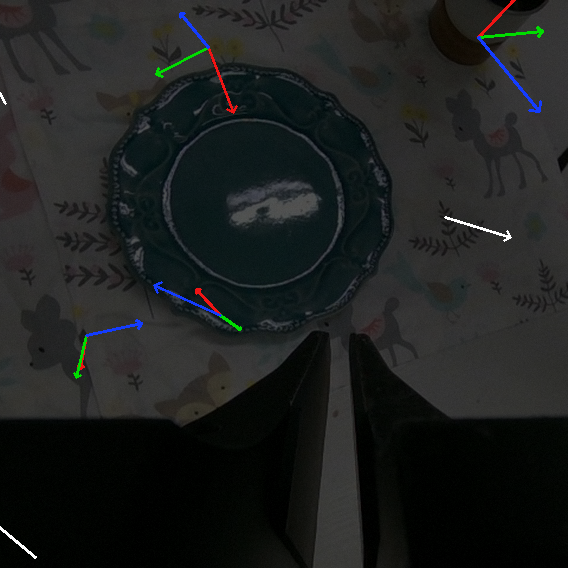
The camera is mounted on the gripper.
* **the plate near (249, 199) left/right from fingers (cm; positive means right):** -7
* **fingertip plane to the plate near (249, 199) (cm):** 19
